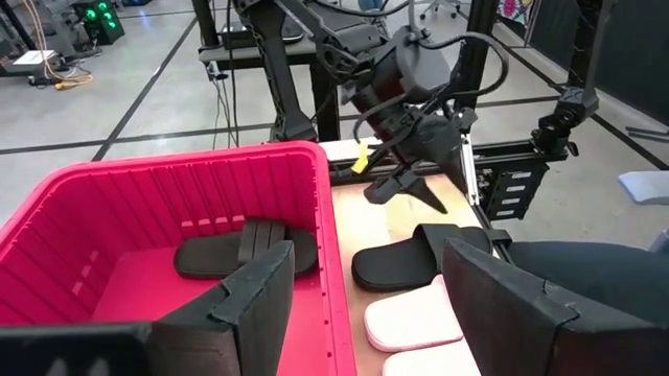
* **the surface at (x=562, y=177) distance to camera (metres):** 2.03
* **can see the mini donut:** no
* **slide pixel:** (x=418, y=256)
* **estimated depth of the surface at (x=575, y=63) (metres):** 0.71
